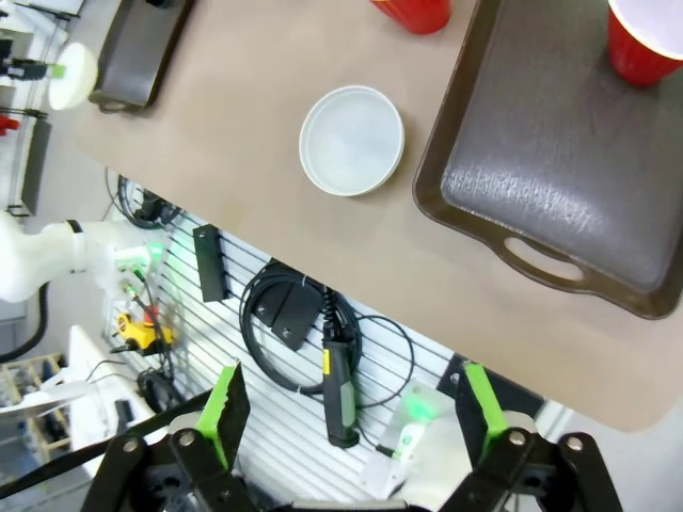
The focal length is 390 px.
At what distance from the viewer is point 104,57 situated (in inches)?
23.86

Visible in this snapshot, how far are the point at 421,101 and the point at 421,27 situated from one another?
0.272ft

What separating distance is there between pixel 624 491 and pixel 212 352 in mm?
1434

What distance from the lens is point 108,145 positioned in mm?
637

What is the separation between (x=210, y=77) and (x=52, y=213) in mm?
2796

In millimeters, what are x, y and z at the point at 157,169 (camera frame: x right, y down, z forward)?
(-308, -155, 567)

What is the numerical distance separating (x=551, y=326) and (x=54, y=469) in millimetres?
596

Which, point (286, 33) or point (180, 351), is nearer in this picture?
point (286, 33)

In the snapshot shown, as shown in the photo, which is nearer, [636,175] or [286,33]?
[636,175]

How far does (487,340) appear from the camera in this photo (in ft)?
1.22

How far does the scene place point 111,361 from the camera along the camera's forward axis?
34.09 inches

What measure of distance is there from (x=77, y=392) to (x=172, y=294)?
13.64 inches

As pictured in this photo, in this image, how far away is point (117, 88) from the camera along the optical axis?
1.968ft

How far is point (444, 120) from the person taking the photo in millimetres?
352

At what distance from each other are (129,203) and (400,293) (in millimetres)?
696

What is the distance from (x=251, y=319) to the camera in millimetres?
678

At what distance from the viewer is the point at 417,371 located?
0.56 metres

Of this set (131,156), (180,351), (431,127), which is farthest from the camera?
(180,351)

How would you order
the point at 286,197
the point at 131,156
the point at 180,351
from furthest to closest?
the point at 180,351
the point at 131,156
the point at 286,197

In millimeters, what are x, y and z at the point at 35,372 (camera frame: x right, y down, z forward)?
(-2457, 856, 2265)

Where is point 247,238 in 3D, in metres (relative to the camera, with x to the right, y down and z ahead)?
(-0.130, -0.034, 0.493)

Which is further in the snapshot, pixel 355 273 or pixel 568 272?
pixel 355 273

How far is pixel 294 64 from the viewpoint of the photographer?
440mm
